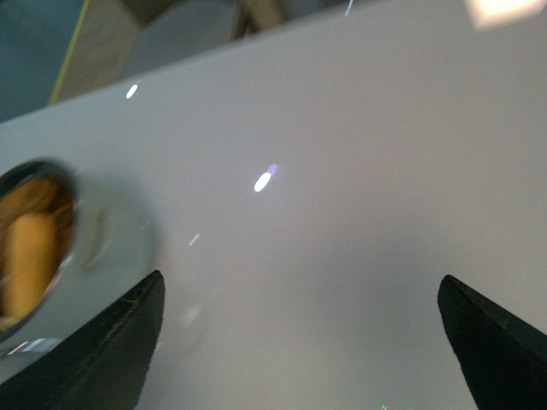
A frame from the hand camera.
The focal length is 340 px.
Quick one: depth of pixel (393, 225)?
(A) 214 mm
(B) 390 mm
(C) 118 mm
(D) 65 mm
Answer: B
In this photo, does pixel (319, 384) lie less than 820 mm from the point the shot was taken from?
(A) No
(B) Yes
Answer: B
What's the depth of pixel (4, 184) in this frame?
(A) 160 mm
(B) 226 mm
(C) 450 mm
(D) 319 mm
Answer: C
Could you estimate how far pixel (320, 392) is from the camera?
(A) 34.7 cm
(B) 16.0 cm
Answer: A
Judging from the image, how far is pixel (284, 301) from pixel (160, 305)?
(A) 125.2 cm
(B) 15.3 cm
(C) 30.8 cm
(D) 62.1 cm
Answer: C
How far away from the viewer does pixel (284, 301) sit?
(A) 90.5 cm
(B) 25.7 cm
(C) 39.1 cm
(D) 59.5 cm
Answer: C
